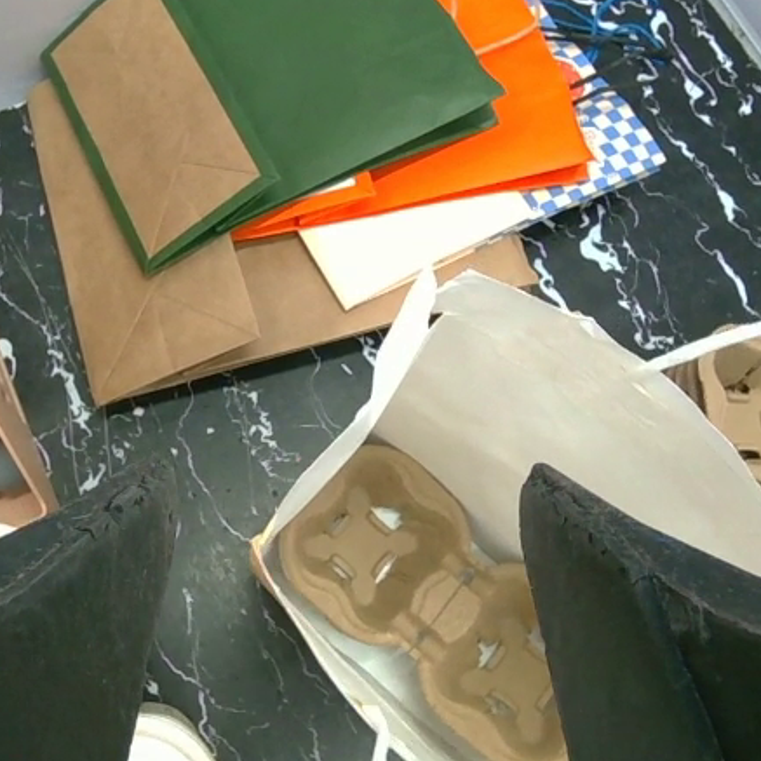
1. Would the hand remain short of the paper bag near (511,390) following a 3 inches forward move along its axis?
yes
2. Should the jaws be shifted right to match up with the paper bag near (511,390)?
yes
